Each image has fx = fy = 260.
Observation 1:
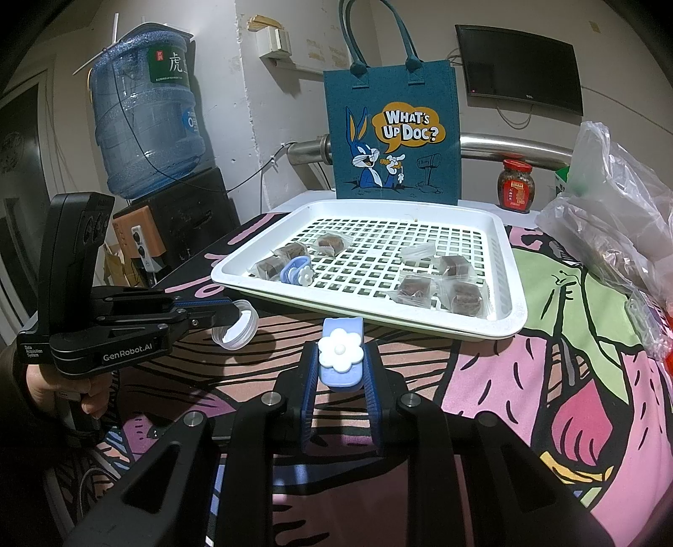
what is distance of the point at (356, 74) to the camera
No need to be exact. 388 millimetres
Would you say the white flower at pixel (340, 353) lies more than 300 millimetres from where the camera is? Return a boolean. False
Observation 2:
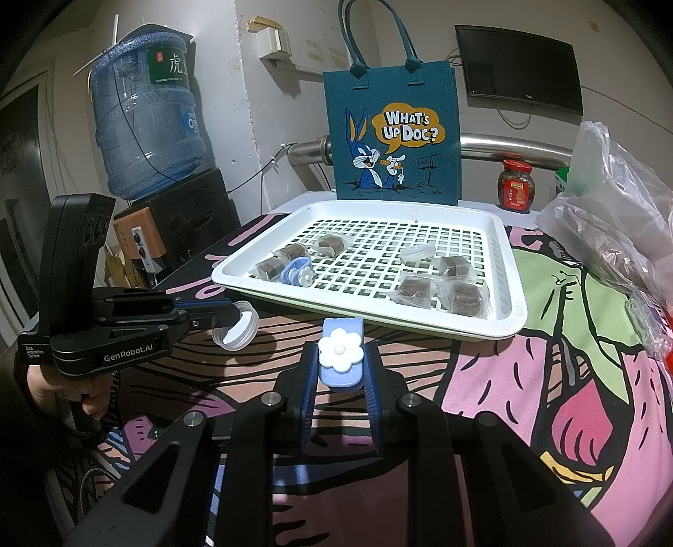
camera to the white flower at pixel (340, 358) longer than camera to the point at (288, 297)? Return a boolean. False
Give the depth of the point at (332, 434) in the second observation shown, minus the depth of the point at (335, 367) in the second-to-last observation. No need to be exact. 34 millimetres
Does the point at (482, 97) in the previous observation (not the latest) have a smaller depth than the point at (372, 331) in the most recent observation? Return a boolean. False
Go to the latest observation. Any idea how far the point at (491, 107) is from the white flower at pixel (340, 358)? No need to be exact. 1675 millimetres
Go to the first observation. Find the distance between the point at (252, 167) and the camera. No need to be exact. 558 millimetres
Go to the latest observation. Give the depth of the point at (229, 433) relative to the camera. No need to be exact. 66 millimetres
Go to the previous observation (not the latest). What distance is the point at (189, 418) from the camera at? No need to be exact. 63 millimetres
